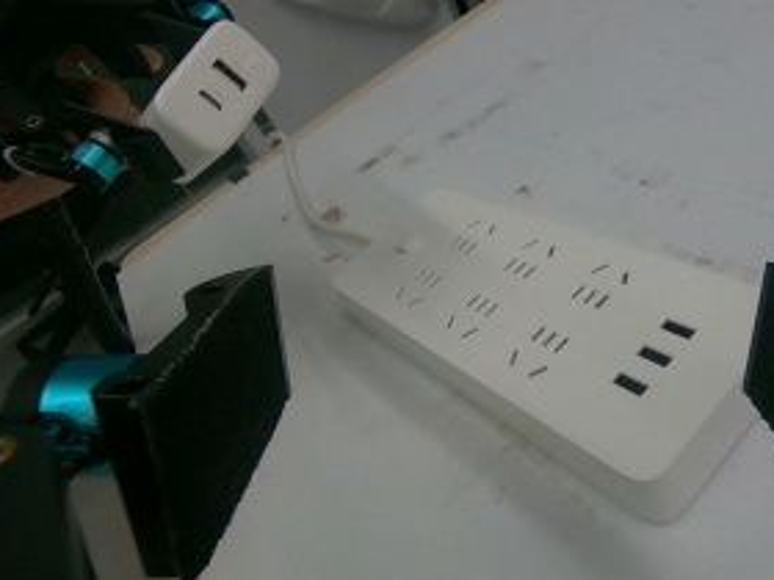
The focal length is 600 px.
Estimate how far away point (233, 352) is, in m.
0.085
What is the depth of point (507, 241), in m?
0.290
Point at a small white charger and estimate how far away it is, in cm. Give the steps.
Position in the image: (211, 95)
Edges: (169, 146), (259, 41)
Size in pixels = √((259 − 169)² + (146 − 41)²) = 138 px
Physical size ≈ 5.0 cm
Depth = focal length × physical size ÷ size in pixels = 600 × 5.0 ÷ 138 = 21.7 cm
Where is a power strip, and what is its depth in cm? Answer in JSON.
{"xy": [573, 327], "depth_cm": 23.6}
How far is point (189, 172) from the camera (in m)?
0.219
